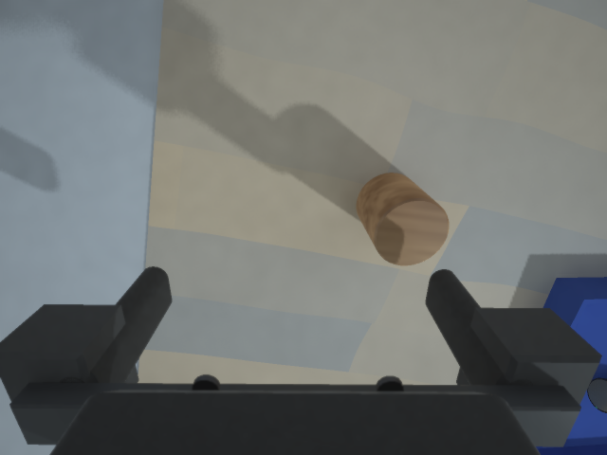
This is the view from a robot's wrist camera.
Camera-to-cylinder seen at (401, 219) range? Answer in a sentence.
Measured from the camera, the cylinder seen at (401, 219) is 111 mm away.
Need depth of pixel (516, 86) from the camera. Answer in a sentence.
Seen from the camera, pixel (516, 86) lies at a depth of 123 mm.
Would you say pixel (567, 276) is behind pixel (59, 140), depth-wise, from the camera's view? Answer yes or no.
Yes.
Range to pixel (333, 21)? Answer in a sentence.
From where the picture was taken, pixel (333, 21) is about 109 mm away.
